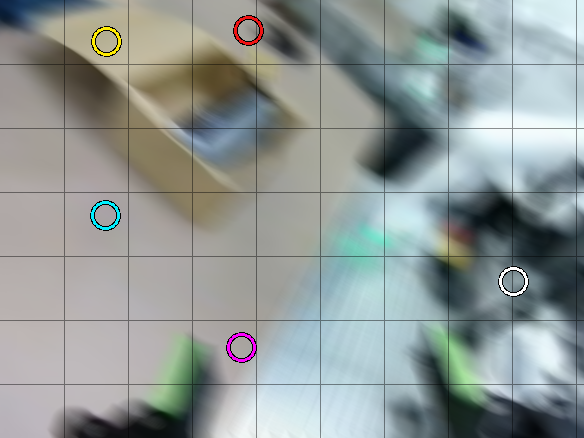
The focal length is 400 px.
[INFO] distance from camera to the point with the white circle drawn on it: 109cm.
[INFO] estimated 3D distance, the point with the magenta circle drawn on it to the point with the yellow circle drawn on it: 44cm.
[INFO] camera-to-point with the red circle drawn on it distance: 87cm.
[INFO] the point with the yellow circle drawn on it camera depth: 47cm.
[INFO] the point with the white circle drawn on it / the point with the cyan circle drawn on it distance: 113cm.
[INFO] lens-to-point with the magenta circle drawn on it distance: 45cm.
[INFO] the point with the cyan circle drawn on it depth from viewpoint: 43cm.
